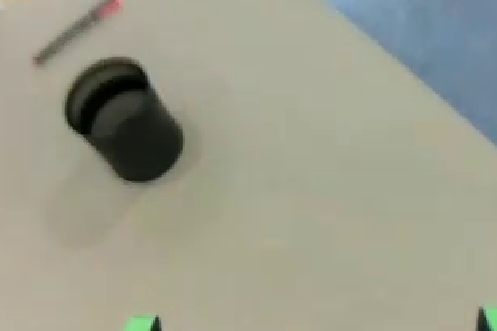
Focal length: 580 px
1. From this view, does the pen holder located at (x=142, y=131) appear narrower than 30 millimeters?
No.
2. Holding the camera still, in which sideways direction must the pen holder located at (x=142, y=131) be moved to be centred in the image?
right
